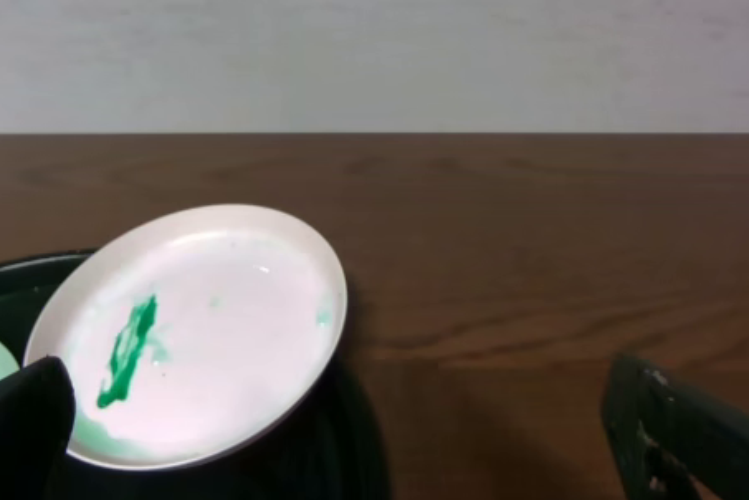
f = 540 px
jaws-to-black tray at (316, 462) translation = 1 cm left, 15 cm down, 11 cm forward
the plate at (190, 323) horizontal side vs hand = Left
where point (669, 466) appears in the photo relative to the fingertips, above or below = Below
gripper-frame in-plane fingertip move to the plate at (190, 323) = 8 cm left, 13 cm down
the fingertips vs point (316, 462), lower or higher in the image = Higher
